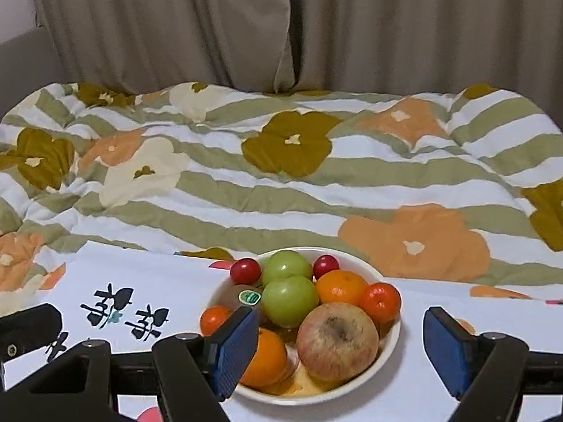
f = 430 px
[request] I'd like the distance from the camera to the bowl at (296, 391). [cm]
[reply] The depth is 37.2 cm.
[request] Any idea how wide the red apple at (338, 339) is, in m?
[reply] I'd say 0.071 m.
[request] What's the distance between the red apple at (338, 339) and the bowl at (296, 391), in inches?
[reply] Around 2.9 in, point to point.
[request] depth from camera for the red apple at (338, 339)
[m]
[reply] That's 0.350 m.
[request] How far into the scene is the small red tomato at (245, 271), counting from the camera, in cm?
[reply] Around 44.3 cm.
